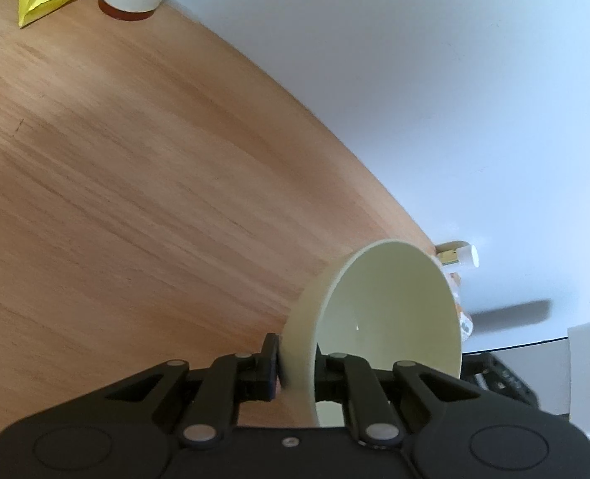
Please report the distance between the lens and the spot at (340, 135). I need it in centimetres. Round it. Roughly 37cm.
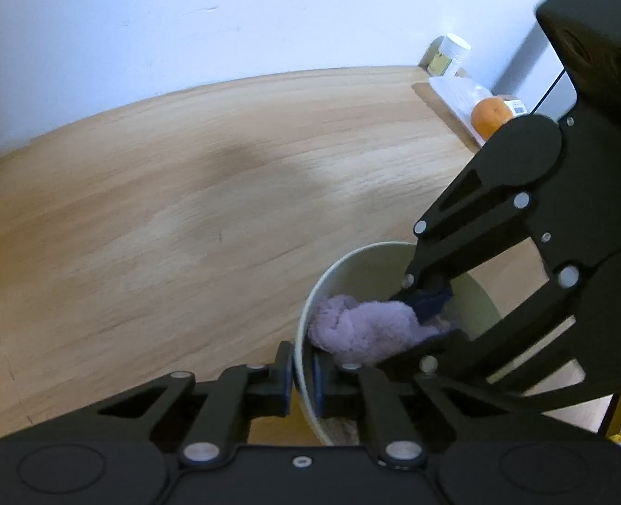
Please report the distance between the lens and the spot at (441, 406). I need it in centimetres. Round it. Roughly 7cm.
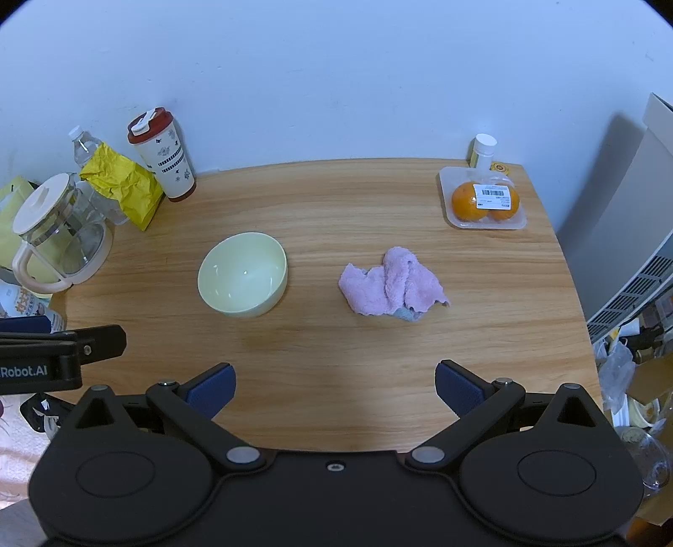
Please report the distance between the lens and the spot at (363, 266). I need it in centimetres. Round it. Roughly 43cm.
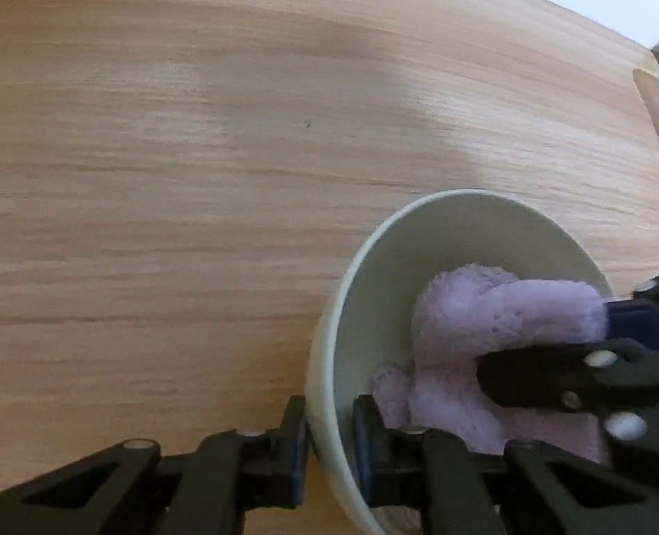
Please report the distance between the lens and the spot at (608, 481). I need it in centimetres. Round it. Roughly 7cm.
